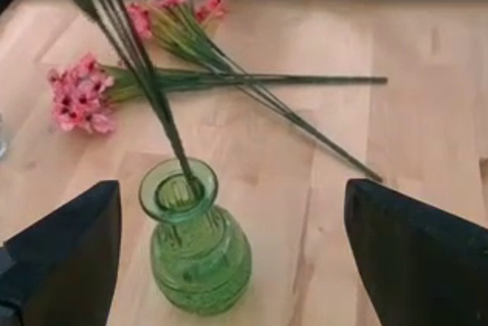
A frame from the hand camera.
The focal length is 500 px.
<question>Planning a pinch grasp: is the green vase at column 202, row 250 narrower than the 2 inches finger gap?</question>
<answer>nope</answer>
